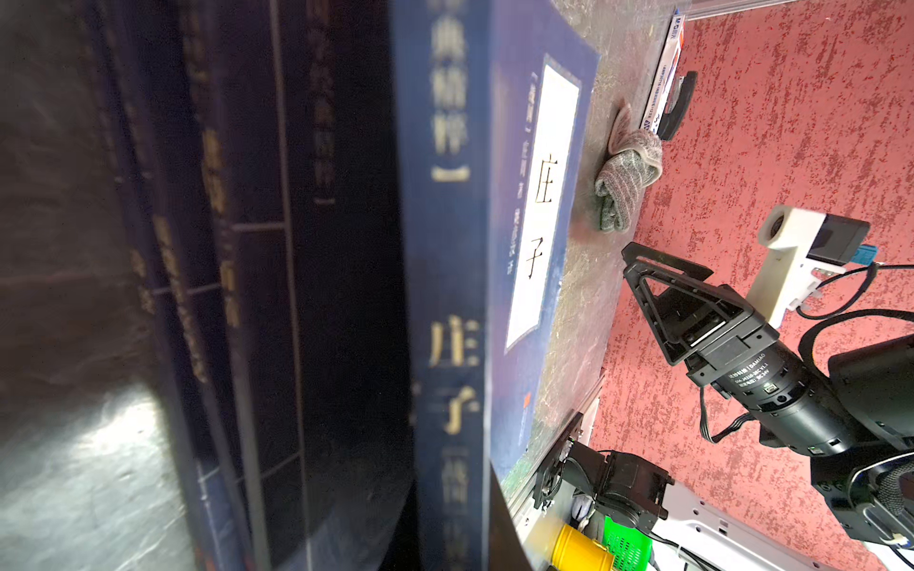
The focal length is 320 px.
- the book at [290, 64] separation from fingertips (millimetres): 98
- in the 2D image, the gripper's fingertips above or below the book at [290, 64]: below
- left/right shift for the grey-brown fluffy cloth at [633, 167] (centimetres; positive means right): 21
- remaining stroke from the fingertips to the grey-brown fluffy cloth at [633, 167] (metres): 0.32
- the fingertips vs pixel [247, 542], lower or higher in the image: higher
